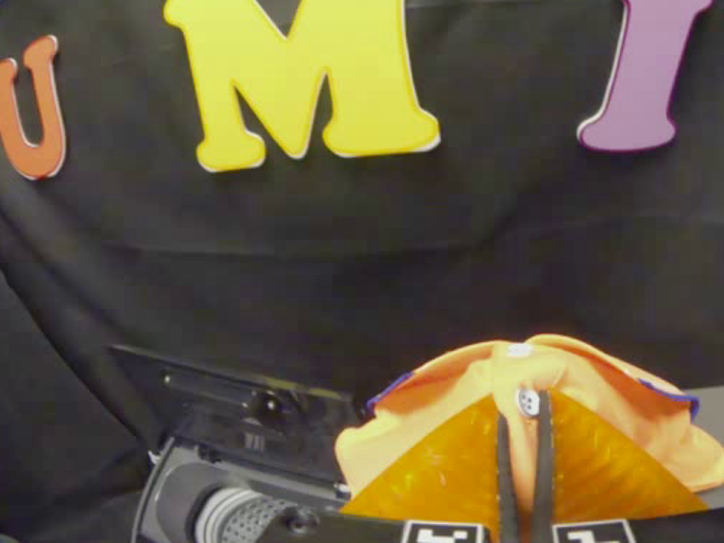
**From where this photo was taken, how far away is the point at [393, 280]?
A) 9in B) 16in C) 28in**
C)

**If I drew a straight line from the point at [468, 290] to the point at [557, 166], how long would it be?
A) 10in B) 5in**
A)

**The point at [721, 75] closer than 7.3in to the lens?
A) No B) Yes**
A)

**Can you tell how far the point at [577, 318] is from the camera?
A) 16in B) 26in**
B)

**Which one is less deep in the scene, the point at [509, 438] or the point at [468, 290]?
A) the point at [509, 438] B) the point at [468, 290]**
A)

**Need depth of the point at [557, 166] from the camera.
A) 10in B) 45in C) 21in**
C)

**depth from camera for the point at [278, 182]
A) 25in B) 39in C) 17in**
A)

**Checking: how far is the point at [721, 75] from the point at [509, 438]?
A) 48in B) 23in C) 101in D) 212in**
B)

